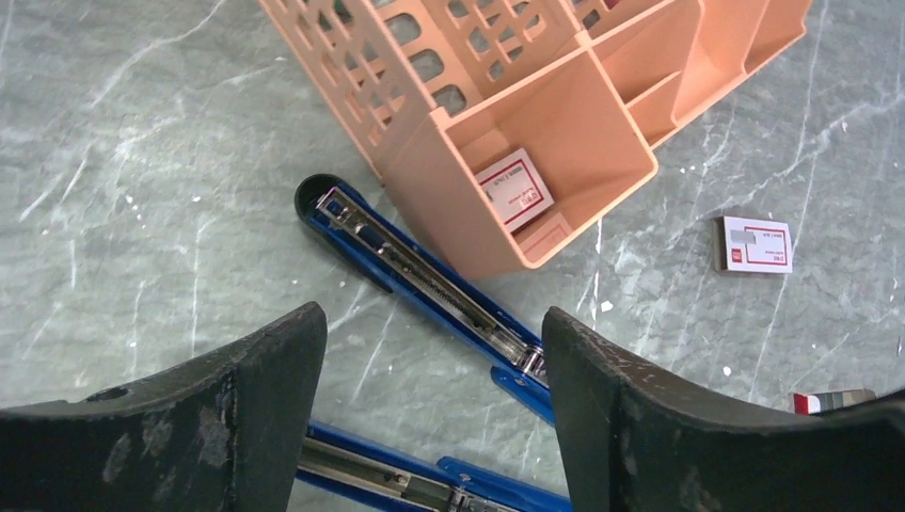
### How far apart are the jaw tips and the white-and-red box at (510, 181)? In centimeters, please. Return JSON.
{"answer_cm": 12.8}

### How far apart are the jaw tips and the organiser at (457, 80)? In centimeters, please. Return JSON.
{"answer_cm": 16.8}

